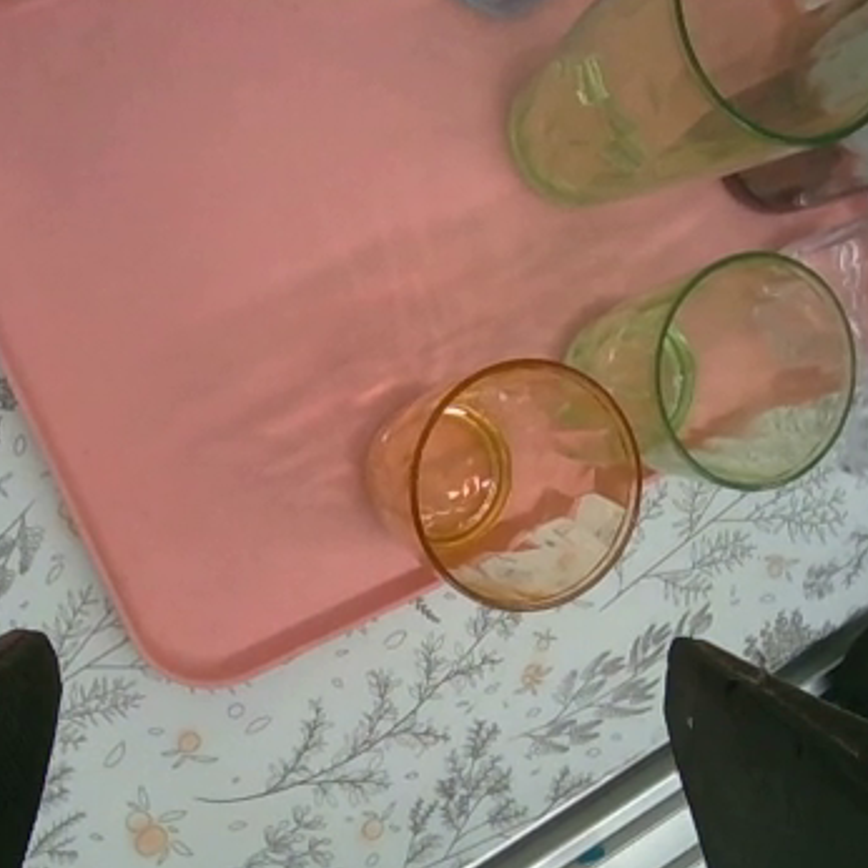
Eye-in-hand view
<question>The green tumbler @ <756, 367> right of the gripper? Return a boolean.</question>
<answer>True</answer>
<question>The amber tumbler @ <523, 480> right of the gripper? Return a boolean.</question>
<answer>True</answer>
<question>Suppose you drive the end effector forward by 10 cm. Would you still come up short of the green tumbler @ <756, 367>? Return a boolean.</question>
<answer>True</answer>
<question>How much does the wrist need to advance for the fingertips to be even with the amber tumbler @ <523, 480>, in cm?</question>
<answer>~20.2 cm</answer>
